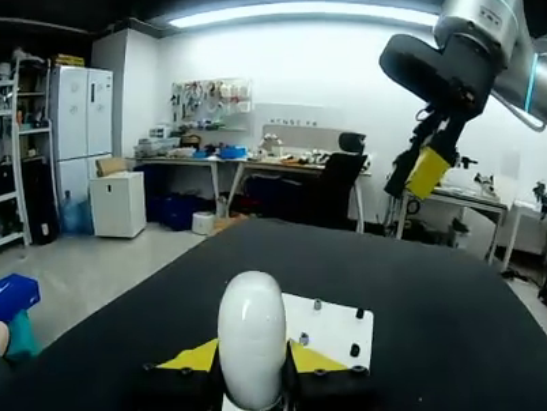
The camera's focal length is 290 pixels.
(1) Tell me the distance from the viewpoint to the spot at 177,127. Report lengths in meters. Round it.
Solution: 3.5
(2) From the camera's viewpoint, is the spot at 180,30 closer in than the white earbud case at 252,320? (Y/N)
Solution: N.
(3) Out of the spot at 433,48 and the spot at 242,158, which is closer in?
Solution: spot at 433,48
(4) Please tell me the depth of the spot at 136,2 as seen from the camera. Report lengths in meters. Round it.
Solution: 2.7
(5) Camera-to-spot at 251,66 range? Report lengths in meters. Round it.
Solution: 3.1
